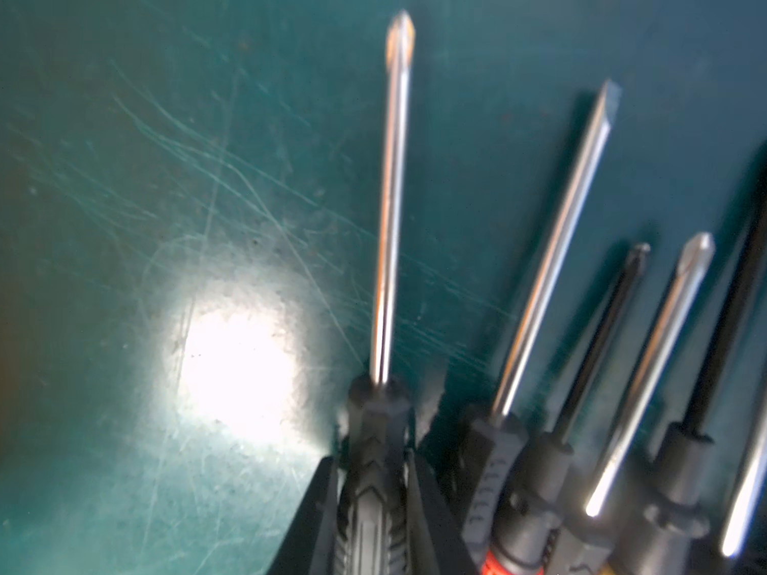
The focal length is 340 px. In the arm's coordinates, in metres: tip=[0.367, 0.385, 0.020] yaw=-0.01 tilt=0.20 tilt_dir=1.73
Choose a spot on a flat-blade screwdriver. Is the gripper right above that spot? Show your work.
Flat-blade screwdriver: pixel (493, 435)
Going straight down, the gripper lands at: (359, 492)
Gap right in the picture ≈ 0.033 m
Gap up in the picture ≈ 0.022 m
Picture right, in the arm's axes = (cos(yaw), sin(yaw)) = (cos(-0.01), sin(-0.01)) = (1.000, -0.010)
Picture up, in the arm's axes = (-sin(yaw), cos(yaw)) = (0.010, 1.000)
Move = gap right × picture right + gap up × picture up = 0.033 × (1.000, -0.010) + 0.022 × (0.010, 1.000) = (0.033, 0.022) m
New position = tip + move = (0.367, 0.385) + (0.033, 0.022) = (0.400, 0.407) m
Length of the move = √(0.033² + 0.022²) = 0.040 m
Lined up (within 0.02 m)? 0.040 ≥ 0.02, so no
